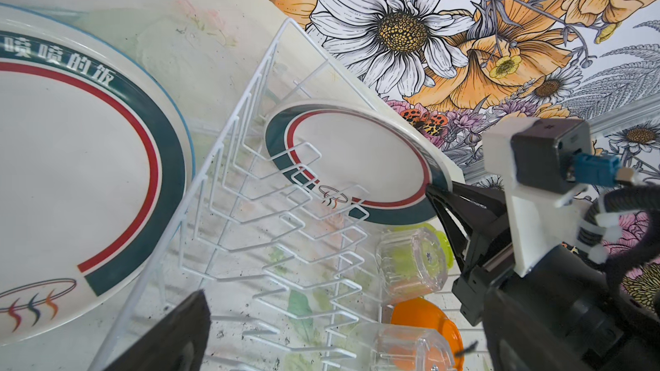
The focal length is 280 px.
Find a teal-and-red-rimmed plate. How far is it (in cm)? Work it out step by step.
Position in the image: (77, 159)
Edges: (76, 29), (76, 316)
Size in the image = 316 - 29 = 287 px
True size ≈ 19.6 cm
Depth = focal length * true size / size in the image = 280 * 19.6 / 287 = 19.1 cm
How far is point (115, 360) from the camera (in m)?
0.065
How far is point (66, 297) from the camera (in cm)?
16.7
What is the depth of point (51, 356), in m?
0.172
